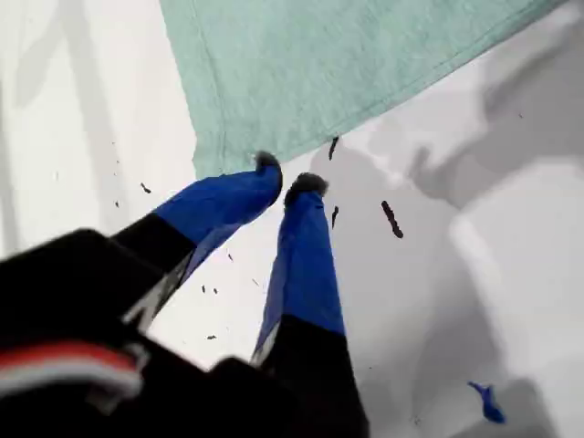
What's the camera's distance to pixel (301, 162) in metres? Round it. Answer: 0.17 meters or so.
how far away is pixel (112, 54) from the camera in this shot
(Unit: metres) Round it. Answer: 0.26 meters, roughly.
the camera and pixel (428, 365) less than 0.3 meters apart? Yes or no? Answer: yes
